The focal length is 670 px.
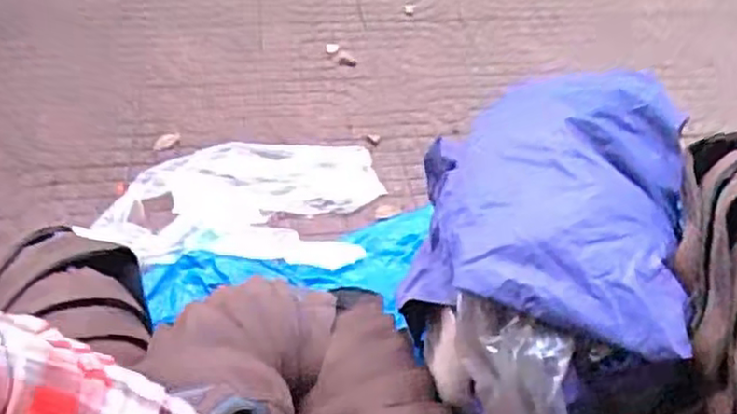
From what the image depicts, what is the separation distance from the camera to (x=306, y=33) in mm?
1629

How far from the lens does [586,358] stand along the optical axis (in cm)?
62.4

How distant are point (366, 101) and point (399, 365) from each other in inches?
31.42

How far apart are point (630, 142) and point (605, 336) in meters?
0.251

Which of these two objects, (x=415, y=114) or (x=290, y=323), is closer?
(x=290, y=323)

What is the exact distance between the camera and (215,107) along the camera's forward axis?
1.339 m

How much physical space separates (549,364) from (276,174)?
675 millimetres

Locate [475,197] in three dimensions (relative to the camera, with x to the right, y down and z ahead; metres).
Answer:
(0.114, -0.010, 0.720)

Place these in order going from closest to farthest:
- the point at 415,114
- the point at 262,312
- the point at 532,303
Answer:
the point at 532,303, the point at 262,312, the point at 415,114

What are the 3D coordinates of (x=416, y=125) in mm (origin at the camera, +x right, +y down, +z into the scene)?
(98, -166, 1369)

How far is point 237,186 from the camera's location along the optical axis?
3.822ft

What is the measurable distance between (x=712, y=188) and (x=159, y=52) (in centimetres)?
113.5

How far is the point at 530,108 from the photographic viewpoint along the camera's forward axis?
78.6 centimetres

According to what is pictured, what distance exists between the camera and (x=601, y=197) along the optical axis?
0.662m

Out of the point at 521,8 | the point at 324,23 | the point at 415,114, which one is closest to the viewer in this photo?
the point at 415,114

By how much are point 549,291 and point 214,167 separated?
723 millimetres

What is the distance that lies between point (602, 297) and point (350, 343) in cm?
29.3

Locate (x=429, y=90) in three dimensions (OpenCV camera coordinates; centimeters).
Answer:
(13.8, -26.2, 151.8)

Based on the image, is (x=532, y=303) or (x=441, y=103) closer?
(x=532, y=303)

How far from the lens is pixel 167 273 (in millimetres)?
1036

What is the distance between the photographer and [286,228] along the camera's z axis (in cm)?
113.4

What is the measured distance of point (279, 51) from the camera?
60.46 inches

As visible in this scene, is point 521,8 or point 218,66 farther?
point 521,8
